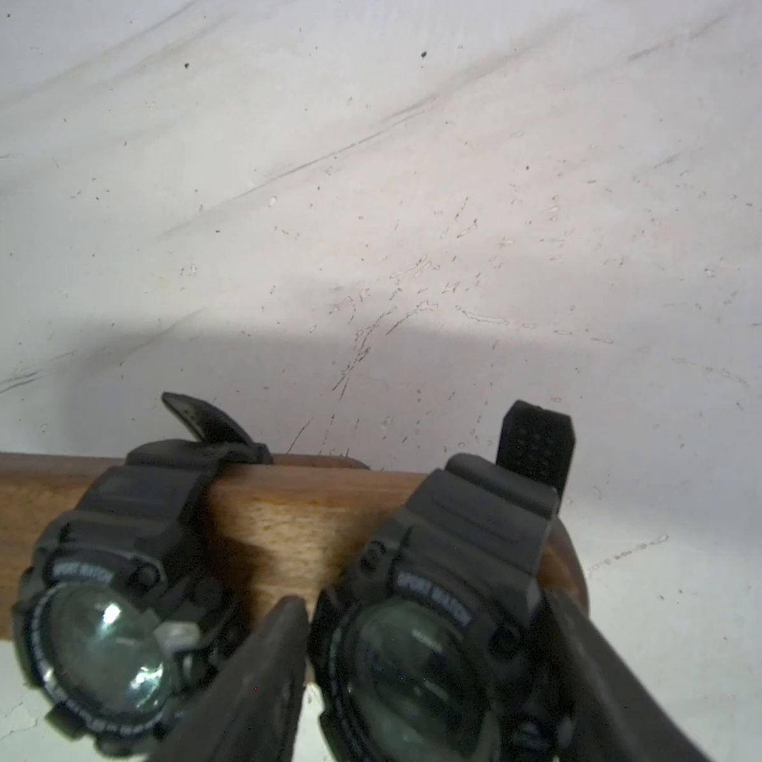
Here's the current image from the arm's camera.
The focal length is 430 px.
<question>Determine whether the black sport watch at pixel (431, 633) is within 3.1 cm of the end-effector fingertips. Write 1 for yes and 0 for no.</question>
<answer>1</answer>
